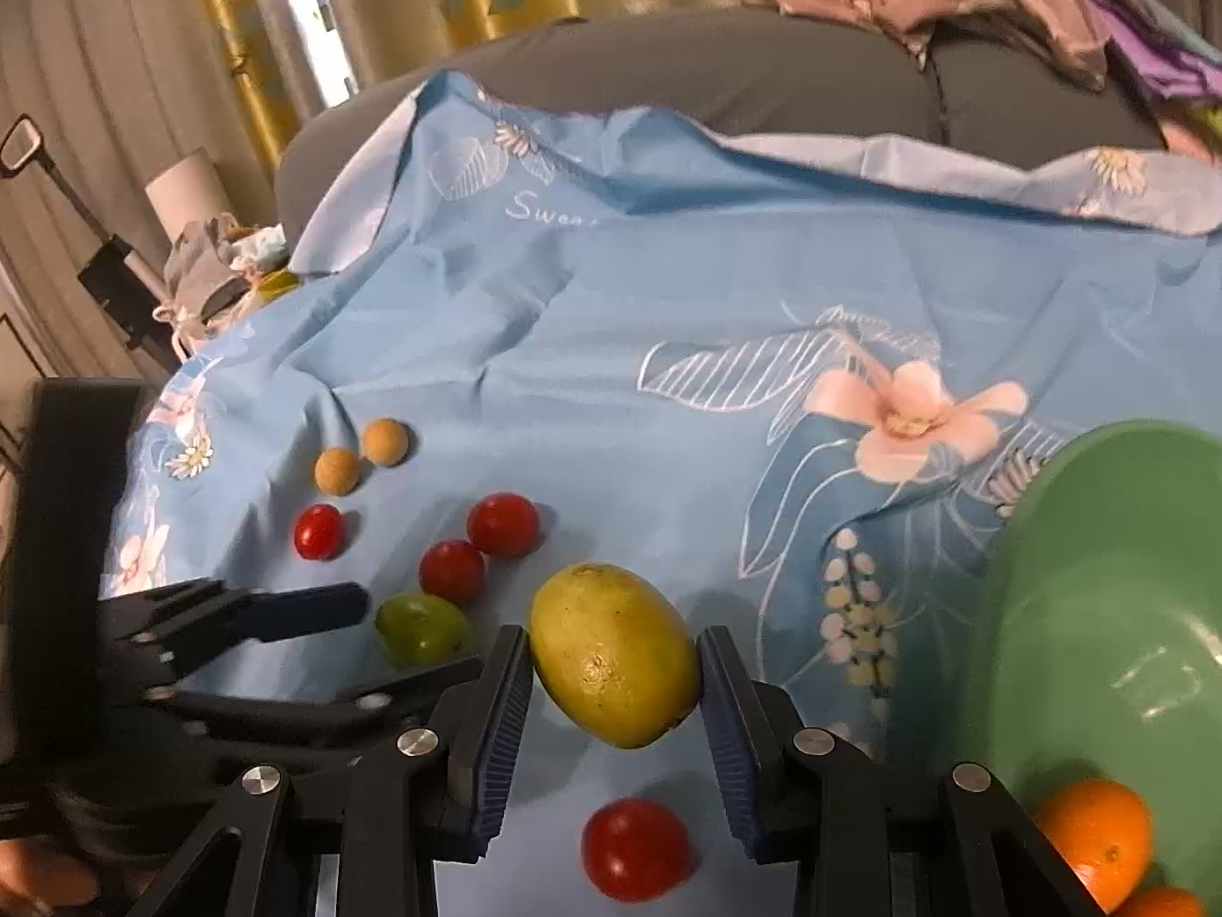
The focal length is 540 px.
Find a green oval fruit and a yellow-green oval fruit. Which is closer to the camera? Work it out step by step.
Green oval fruit: pixel (420, 626), depth ≈ 18.0 cm
Yellow-green oval fruit: pixel (615, 653), depth ≈ 10.3 cm
Depths: 10.3 < 18.0
Answer: yellow-green oval fruit
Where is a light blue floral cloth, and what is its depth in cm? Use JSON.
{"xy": [786, 391], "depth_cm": 22.7}
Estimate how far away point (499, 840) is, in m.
0.15
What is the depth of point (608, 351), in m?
0.26
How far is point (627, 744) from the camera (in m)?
0.10
